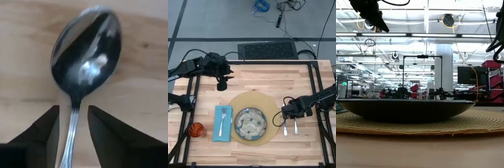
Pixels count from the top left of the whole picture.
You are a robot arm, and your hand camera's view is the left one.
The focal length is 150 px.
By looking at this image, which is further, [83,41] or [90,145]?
[90,145]

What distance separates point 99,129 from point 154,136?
8.2 cm

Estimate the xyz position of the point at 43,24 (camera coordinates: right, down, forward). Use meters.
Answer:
(-0.025, -0.036, 0.090)

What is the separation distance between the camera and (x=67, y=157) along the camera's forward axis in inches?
5.36

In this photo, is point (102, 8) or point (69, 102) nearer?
point (102, 8)

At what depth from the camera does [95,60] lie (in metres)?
0.09

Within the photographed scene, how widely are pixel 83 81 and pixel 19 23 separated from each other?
53 mm

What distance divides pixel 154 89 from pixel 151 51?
0.102 feet

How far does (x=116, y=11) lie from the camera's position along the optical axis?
95 mm

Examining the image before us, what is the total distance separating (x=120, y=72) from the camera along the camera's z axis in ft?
0.37

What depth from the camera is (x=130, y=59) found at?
11.0cm

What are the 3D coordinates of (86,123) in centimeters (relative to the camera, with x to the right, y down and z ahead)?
(0.2, 3.2, 12.7)

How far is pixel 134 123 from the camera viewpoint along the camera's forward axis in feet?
0.44

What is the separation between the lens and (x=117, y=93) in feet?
0.39

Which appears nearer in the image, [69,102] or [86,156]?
[69,102]

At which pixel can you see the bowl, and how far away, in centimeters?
[86,51], 8.8 centimeters

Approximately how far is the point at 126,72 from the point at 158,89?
3.1 cm

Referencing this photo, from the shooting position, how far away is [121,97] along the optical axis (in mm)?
122
